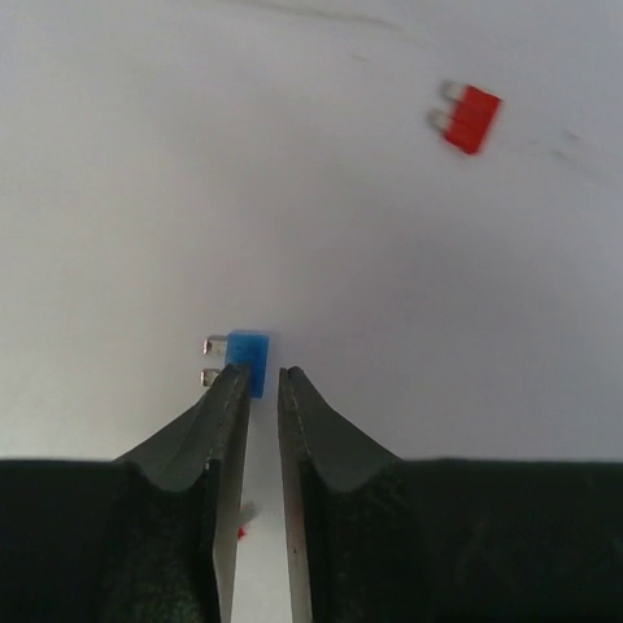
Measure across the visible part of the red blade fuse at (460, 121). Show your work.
Real span ≈ 1.9 cm
Endpoints: (451, 142), (476, 87)
Span in the image = √((476 − 451)² + (142 − 87)²) = 60 px
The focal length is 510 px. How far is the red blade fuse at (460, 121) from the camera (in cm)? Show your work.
Distance = focal length × real span / span in the image = 510 × 1.9 / 60 = 16.1 cm
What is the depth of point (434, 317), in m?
0.168
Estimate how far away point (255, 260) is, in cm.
15.3
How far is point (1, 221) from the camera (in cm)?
13.8
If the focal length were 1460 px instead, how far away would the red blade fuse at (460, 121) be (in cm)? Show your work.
Distance = focal length × real span / span in the image = 1460 × 1.9 / 60 = 46.2 cm
